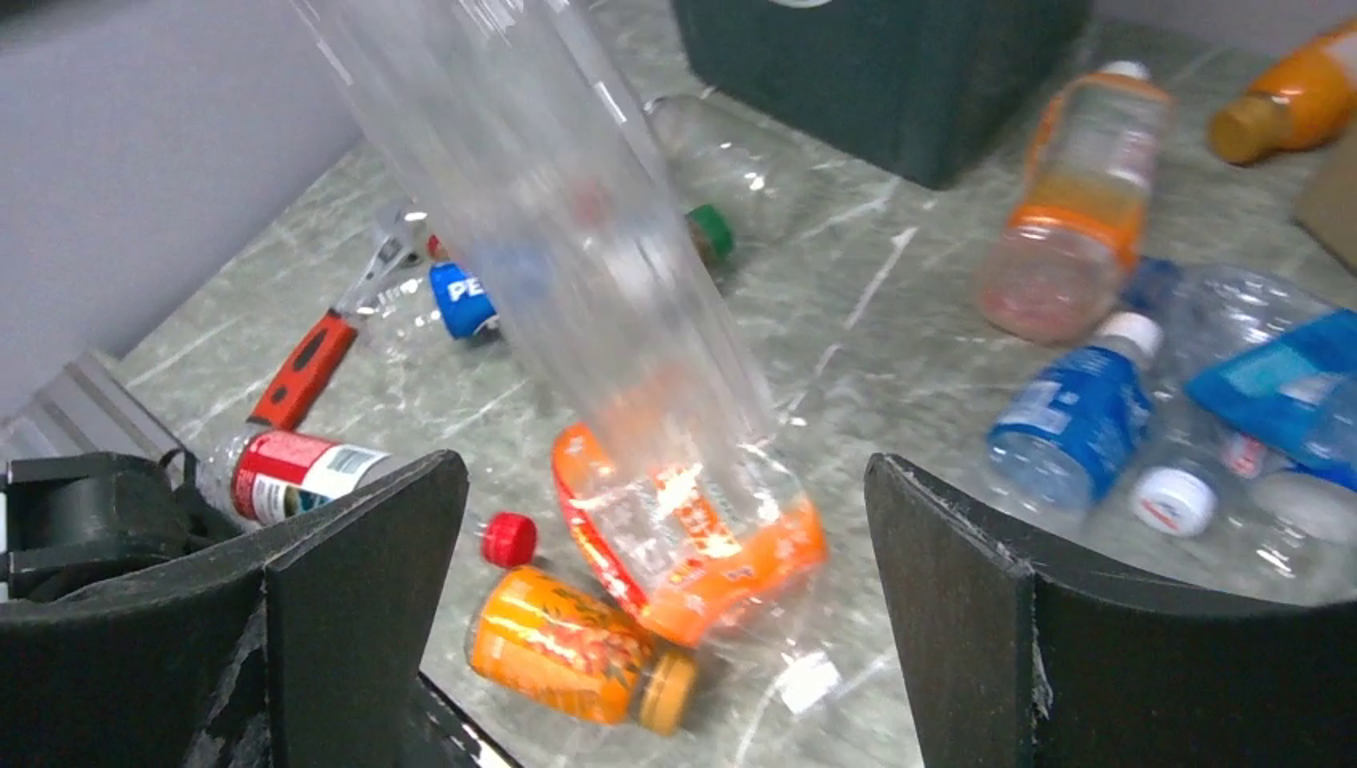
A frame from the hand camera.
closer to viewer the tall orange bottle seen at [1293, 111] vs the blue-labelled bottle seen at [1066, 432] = blue-labelled bottle
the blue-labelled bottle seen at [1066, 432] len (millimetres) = 128
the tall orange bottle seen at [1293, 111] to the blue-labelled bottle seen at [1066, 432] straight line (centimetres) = 31
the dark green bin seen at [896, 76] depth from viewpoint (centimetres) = 44
